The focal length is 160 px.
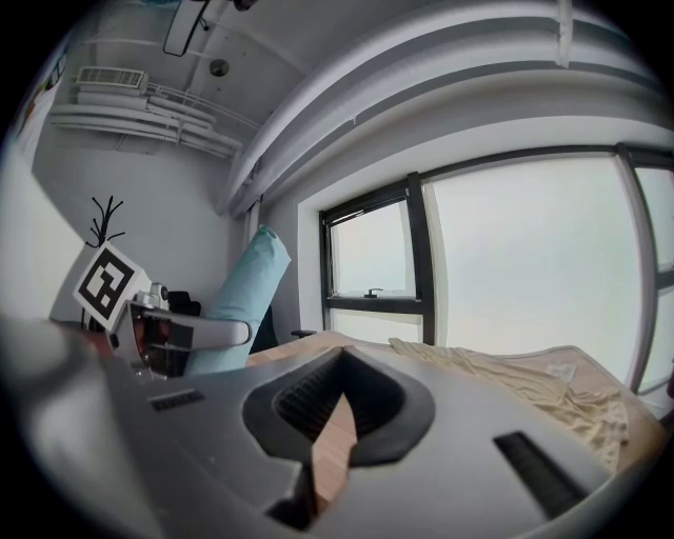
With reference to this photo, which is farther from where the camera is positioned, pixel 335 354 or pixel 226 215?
pixel 226 215

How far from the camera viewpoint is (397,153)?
772mm

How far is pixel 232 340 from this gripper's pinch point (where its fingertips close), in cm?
9.8

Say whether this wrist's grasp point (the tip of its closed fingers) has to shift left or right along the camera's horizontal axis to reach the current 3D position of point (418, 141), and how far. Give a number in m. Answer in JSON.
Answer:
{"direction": "right", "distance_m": 0.428}

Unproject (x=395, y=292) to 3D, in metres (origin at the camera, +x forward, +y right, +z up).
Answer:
(1.138, 0.402, -0.192)

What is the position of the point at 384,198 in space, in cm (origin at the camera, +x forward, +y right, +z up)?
(113.6, 33.3, 51.8)

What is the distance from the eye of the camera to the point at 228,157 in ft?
5.221

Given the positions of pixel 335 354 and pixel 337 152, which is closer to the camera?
pixel 335 354

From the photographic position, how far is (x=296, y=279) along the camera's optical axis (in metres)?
1.299

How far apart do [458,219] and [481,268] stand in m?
0.343

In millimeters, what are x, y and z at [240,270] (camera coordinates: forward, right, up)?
(177, -124, -5)

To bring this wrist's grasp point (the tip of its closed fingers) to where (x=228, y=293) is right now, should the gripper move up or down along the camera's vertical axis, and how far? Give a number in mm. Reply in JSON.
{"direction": "up", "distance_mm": 22}

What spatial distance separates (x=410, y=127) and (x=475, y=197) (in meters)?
0.589

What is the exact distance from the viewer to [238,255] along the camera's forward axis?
6.161 ft

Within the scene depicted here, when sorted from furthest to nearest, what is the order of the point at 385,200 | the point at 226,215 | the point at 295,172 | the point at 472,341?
the point at 226,215, the point at 295,172, the point at 385,200, the point at 472,341

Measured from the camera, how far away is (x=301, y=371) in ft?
0.233

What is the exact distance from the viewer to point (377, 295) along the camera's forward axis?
1.229 m

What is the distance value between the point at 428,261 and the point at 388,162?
0.662m

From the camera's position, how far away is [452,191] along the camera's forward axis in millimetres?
883

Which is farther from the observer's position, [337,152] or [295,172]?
[295,172]

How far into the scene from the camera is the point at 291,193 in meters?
1.470

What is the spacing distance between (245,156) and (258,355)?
4.367 ft

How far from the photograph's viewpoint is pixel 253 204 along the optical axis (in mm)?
1649

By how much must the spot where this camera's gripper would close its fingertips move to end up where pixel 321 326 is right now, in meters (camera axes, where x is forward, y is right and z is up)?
(1.304, -0.174, -0.509)

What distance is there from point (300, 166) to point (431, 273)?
1.282 m

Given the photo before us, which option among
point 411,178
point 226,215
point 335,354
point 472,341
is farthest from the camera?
point 226,215

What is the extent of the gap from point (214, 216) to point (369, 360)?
2384 mm
